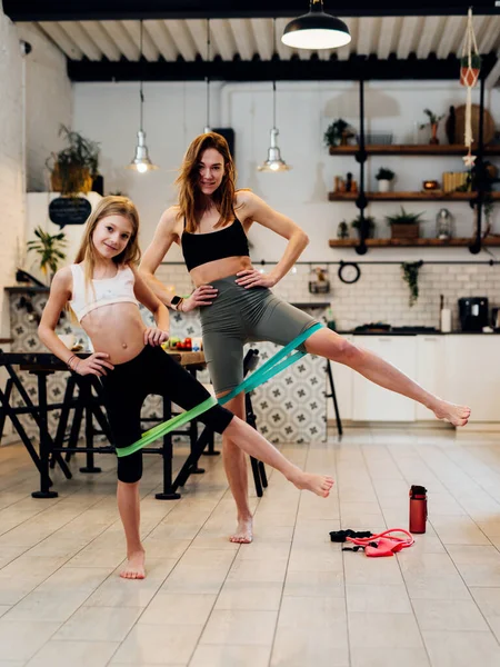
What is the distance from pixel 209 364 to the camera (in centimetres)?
346

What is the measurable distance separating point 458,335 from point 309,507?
14.0 ft

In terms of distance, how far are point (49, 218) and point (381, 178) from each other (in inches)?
143

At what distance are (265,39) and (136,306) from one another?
6.30 meters

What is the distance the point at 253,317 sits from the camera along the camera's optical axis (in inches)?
130

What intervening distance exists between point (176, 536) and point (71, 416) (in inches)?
146

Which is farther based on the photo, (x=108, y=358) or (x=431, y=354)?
(x=431, y=354)

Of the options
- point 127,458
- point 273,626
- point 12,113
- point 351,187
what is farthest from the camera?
point 351,187

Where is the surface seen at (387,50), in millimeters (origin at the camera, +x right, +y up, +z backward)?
(1487, 3063, -9023)

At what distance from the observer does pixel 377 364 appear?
10.1 feet

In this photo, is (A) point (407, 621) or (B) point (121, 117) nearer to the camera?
(A) point (407, 621)

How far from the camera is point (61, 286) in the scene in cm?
307

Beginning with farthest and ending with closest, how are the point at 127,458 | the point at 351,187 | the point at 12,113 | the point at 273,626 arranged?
the point at 351,187
the point at 12,113
the point at 127,458
the point at 273,626

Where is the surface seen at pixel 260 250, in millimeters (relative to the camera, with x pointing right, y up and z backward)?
(119, 932, -9383)

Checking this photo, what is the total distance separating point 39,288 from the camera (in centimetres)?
711

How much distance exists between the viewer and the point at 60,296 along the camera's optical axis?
10.1 feet

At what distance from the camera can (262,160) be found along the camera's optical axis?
372 inches

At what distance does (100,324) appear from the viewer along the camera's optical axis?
3025 mm

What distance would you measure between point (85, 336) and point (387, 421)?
3.18 m

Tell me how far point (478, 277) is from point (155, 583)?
6.95 meters

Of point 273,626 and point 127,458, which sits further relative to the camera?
point 127,458

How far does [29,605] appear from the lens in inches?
109

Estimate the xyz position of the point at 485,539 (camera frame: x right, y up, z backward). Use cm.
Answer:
(104, -91, -369)
